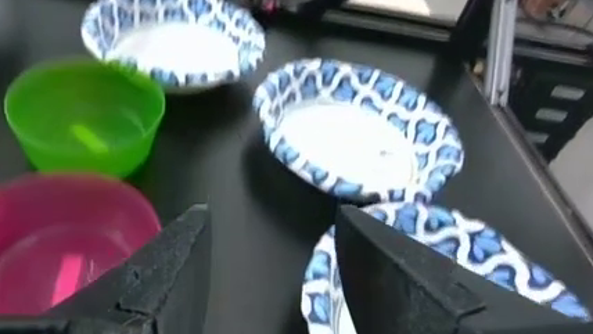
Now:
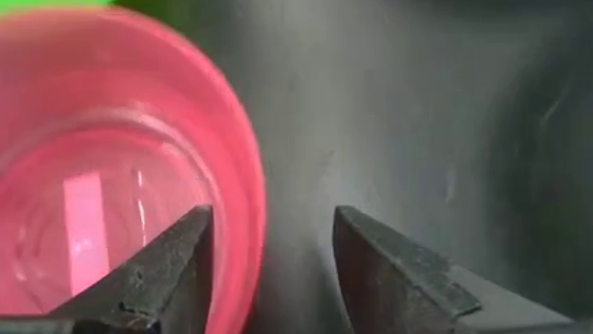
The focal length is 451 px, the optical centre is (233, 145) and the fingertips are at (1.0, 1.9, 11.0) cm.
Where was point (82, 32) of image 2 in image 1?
[106, 191]
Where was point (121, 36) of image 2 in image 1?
[122, 196]
